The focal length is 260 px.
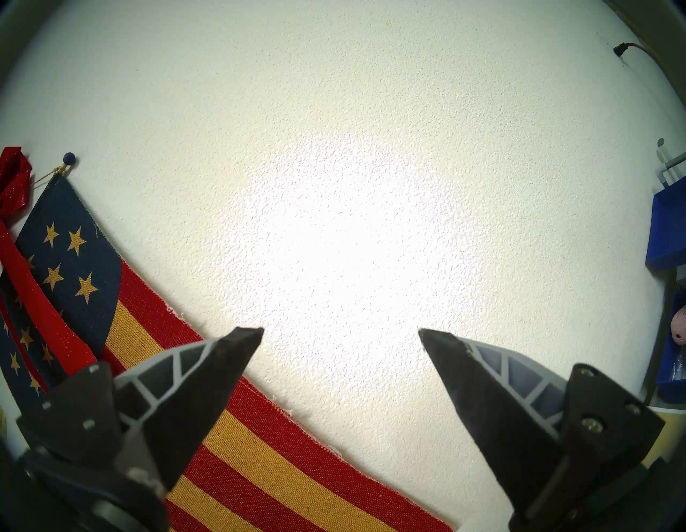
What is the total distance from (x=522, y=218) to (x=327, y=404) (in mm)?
336

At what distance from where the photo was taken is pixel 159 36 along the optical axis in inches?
12.91

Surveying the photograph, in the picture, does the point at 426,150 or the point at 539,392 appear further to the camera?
the point at 426,150

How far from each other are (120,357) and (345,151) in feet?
1.175

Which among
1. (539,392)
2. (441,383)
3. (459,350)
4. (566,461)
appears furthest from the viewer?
(441,383)

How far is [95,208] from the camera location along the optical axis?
0.283 meters

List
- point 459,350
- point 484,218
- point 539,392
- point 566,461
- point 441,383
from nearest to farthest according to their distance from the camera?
point 566,461 < point 539,392 < point 459,350 < point 441,383 < point 484,218

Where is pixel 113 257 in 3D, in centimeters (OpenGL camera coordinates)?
(-26.4, 0.9, -26.6)

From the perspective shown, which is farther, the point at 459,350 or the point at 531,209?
the point at 531,209

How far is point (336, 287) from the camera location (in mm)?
292

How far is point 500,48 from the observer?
371mm

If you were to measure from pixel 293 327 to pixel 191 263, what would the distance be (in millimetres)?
137

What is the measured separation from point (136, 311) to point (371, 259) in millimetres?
270

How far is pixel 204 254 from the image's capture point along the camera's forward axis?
0.286m

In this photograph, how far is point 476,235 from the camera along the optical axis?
0.313 meters

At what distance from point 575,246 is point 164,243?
53.9 cm

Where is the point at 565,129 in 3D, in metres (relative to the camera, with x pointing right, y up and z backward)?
(0.367, 0.222, -0.354)

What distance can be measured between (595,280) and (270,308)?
1.462ft

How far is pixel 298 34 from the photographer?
342 mm

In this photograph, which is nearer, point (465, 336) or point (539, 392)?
point (539, 392)

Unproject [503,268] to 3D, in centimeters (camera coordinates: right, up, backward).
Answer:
(20.1, -0.4, -30.9)

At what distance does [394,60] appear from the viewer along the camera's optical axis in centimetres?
34.6

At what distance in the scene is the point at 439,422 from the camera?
277 millimetres
